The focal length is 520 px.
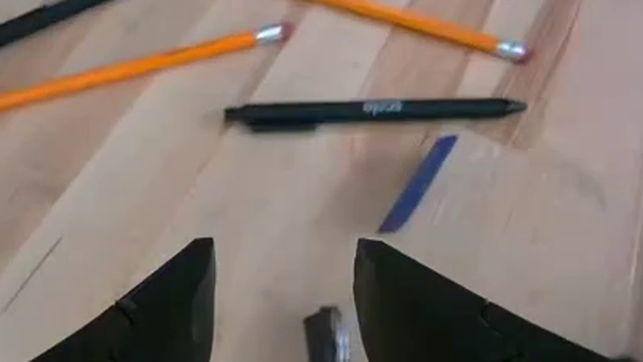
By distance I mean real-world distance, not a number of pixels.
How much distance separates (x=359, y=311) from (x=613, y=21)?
0.935 feet

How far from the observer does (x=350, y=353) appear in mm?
203

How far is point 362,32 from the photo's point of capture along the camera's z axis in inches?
11.03

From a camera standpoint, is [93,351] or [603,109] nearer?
[93,351]

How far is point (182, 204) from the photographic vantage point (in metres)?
0.22

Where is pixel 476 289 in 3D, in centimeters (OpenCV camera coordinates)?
(6.2, 4.5, 22.5)

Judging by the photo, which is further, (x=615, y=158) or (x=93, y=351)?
(x=615, y=158)

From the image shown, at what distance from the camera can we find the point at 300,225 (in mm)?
223

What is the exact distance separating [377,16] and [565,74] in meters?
0.10

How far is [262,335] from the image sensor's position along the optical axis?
0.20 m

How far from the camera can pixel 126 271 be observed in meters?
0.20

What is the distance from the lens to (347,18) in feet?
0.93

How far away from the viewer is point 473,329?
73 mm

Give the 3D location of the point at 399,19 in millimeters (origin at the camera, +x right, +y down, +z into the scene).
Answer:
(41, -86, 286)

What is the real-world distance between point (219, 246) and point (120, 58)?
0.11 meters

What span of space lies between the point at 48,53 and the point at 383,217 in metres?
0.18

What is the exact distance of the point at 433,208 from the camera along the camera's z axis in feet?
0.78

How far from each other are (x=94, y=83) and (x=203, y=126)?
5.7 centimetres

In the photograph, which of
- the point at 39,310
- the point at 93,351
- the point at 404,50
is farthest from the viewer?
the point at 404,50

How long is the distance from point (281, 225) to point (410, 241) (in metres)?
0.06

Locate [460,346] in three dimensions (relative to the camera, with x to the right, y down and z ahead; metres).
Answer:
(0.018, 0.022, 0.071)

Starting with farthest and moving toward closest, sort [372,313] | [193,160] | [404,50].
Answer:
1. [404,50]
2. [193,160]
3. [372,313]
